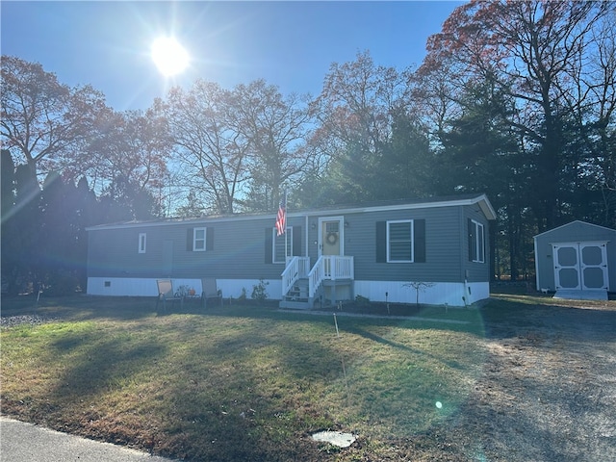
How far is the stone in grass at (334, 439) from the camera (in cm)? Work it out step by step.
Endpoints: (312, 434), (354, 442)
Real size ≈ 37.5 cm
Apparent size = √((354 − 312)² + (442 − 434)²) = 43 px
Focal length ≈ 430 px
Distance from the camera = focal length × real size ÷ apparent size = 430 × 37.5 ÷ 43 = 375.0 cm
